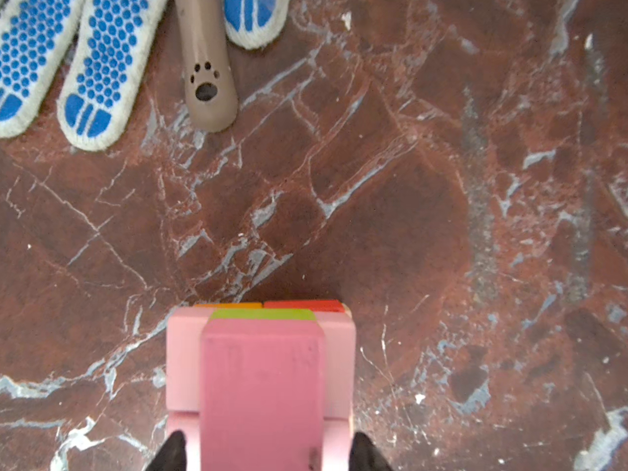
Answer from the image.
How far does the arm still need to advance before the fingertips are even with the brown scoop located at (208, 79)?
It's 0.089 m.

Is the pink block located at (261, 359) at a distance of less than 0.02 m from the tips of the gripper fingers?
no

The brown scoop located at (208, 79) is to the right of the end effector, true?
no

